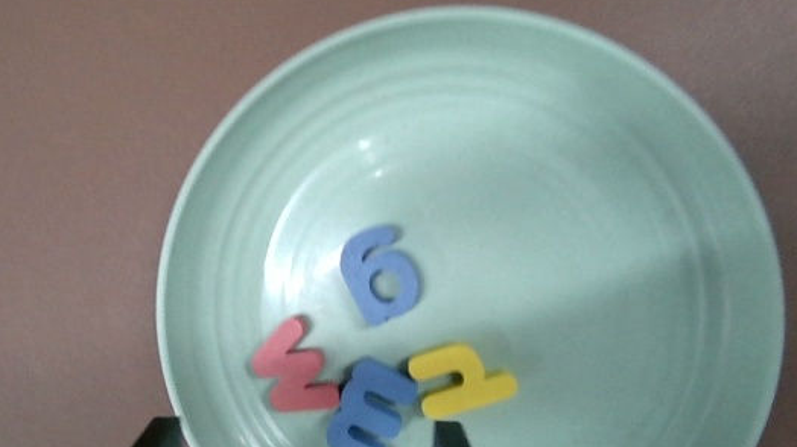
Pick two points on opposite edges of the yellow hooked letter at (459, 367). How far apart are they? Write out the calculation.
Real span ≈ 2.4 cm
Edges: (452, 344), (472, 409)
Apparent span = √((472 − 452)² + (409 − 344)²) = 68 px
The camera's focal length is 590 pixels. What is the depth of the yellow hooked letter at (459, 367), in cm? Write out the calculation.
Distance = focal length × real span ÷ apparent span = 590 × 2.4 ÷ 68 = 20.8 cm
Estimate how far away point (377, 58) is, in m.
0.200
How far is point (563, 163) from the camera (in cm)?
20.3
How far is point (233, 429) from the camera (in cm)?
21.3
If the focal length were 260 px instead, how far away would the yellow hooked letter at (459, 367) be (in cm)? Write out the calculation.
Distance = focal length × real span ÷ apparent span = 260 × 2.4 ÷ 68 = 9.2 cm
